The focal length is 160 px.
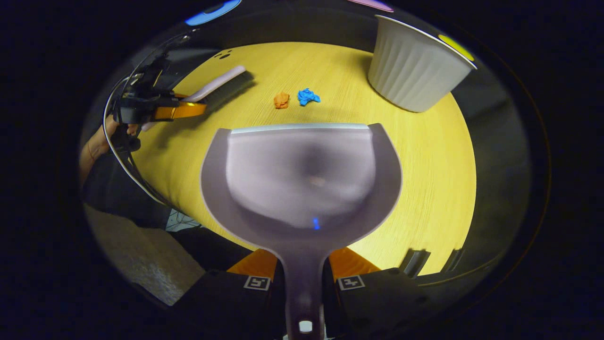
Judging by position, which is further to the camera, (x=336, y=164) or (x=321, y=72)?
(x=321, y=72)

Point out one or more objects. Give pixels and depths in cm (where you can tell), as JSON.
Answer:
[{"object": "lilac dustpan", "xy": [302, 174], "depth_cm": 17.6}, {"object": "white ribbed garbage bin", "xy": [415, 71]}]

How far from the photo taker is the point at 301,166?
7.00 inches

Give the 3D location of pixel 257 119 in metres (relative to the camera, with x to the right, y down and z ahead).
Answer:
(-0.091, -0.124, 0.278)

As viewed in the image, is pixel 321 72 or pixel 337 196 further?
pixel 321 72

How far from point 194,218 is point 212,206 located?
187mm

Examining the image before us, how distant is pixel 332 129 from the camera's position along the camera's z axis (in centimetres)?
17.6

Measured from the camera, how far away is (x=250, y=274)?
3.00 inches

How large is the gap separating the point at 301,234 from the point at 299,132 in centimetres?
13.4

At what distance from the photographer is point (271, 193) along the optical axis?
171 millimetres

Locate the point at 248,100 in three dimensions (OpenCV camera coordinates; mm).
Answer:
(-127, -193, 296)

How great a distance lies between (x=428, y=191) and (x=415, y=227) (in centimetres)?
8.2

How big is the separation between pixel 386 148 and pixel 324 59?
15.48 inches

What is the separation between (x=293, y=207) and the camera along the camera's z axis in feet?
0.54

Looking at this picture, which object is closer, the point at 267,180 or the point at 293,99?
the point at 267,180

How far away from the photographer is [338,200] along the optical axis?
16.6cm

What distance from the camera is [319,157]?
0.585ft

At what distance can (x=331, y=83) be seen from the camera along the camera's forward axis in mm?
292
